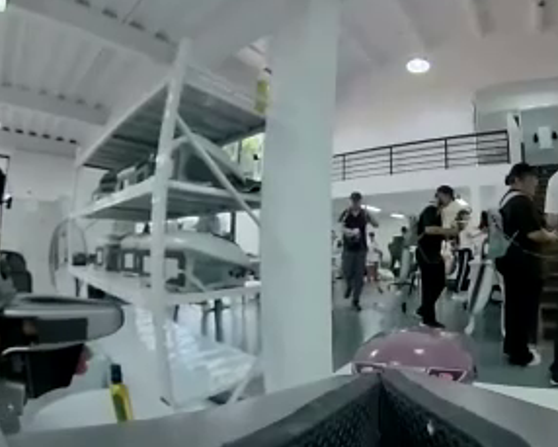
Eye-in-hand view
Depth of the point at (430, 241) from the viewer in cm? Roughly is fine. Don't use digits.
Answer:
Two hundred eighty centimetres
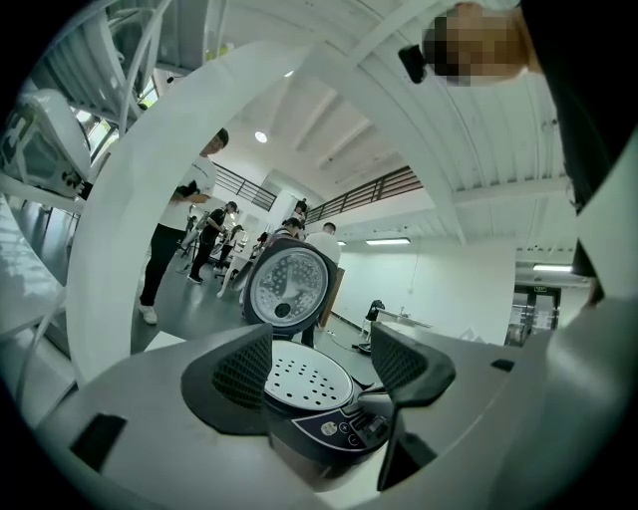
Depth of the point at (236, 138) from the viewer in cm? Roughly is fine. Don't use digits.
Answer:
Five hundred centimetres
